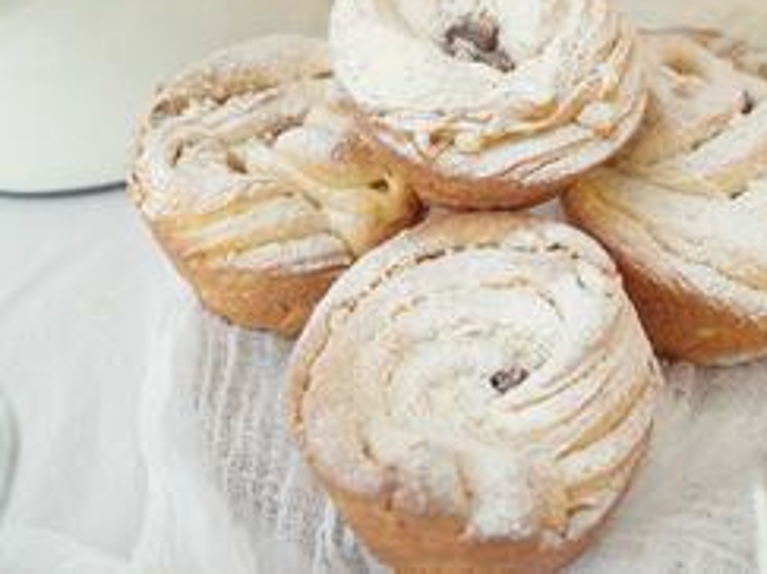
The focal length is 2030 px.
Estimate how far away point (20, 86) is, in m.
0.607
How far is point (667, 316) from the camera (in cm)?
52.2
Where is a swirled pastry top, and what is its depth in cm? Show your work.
Position in the image: (478, 376)
Edges: (291, 364), (658, 386)
Apparent size = √((658 − 291)² + (386 − 364)²) = 368 px
Real size ≈ 8.7 cm
Distance from the camera = focal length × real size ÷ apparent size = 2030 × 8.7 ÷ 368 = 48.0 cm
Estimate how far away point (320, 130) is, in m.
0.542
